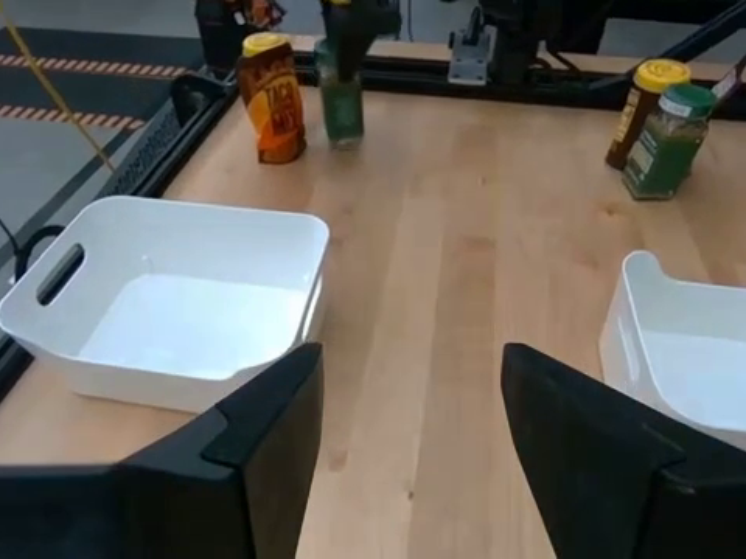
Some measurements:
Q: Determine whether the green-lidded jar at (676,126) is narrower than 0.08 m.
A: Yes
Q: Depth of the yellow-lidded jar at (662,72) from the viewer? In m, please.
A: Estimated at 0.483 m.
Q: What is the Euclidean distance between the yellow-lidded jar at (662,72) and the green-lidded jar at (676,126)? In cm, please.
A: I get 6.6 cm.
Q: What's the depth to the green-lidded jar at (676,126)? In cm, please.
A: I'd estimate 45.6 cm.
